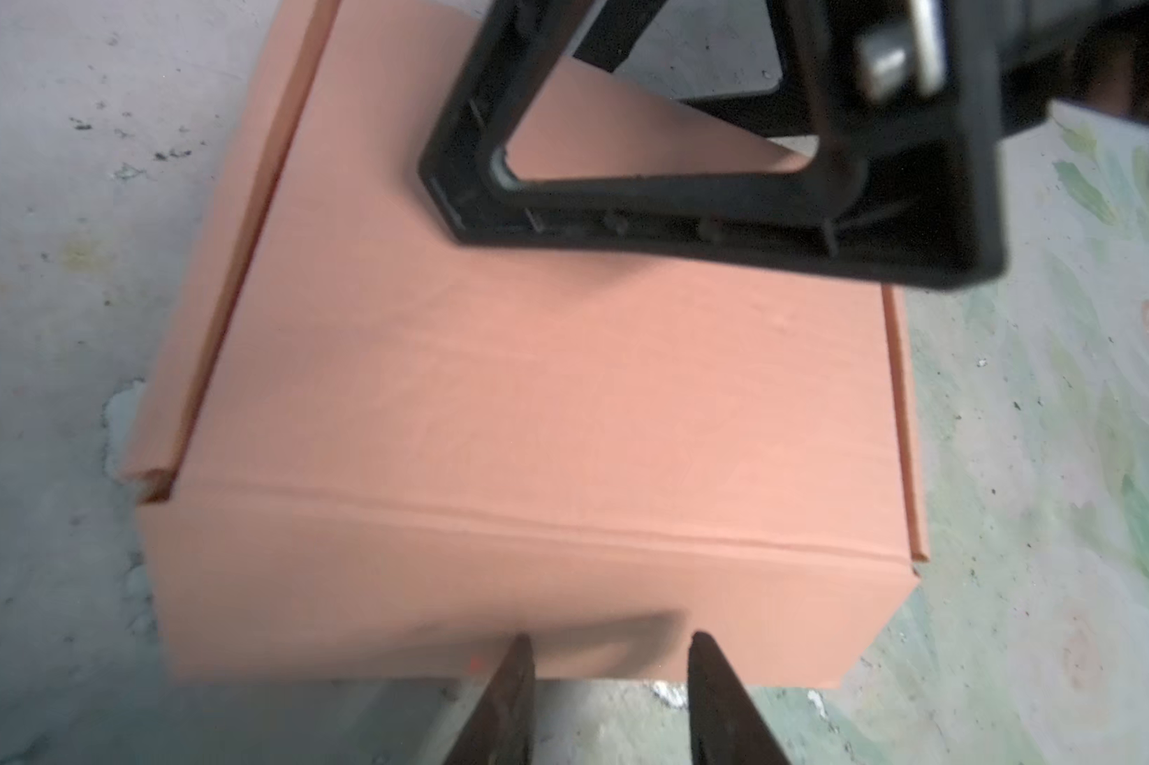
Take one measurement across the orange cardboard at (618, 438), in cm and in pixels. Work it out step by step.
True span: about 15.3 cm
Opposite edges: (182, 290), (924, 542)
Span in pixels = sqrt((924 - 182)^2 + (542 - 290)^2) = 784 px
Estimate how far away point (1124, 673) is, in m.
0.19
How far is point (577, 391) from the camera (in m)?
0.09
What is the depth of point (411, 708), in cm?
10.5
